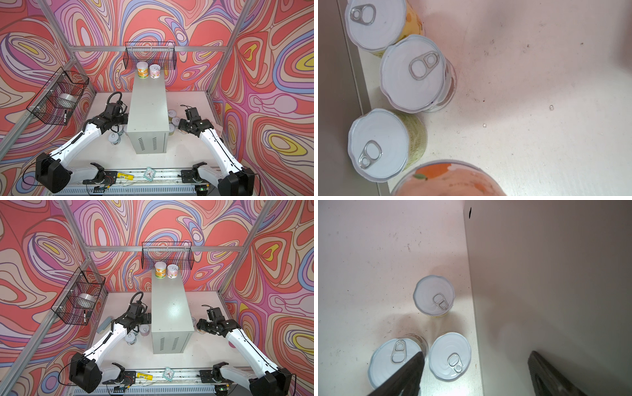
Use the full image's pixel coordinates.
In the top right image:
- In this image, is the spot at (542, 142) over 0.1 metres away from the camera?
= yes
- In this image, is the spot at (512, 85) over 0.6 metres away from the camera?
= no
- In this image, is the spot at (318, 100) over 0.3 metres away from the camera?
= no
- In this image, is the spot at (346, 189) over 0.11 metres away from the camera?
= yes
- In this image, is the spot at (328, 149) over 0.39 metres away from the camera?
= no
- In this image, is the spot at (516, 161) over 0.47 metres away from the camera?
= no
